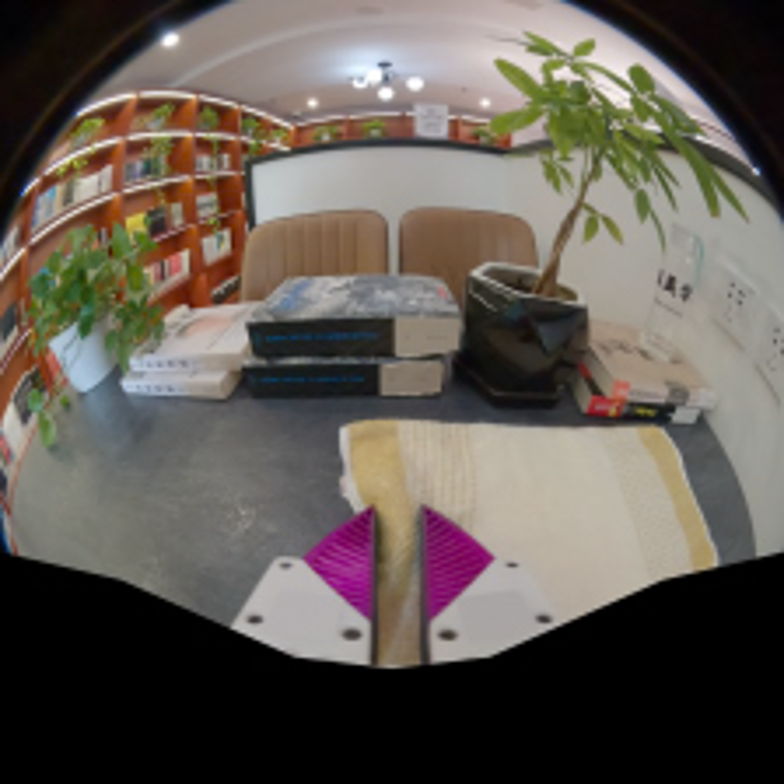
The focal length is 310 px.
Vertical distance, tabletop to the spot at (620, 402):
2.4 centimetres
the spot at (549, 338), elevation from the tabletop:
8.1 centimetres
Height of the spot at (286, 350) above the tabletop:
5.4 centimetres
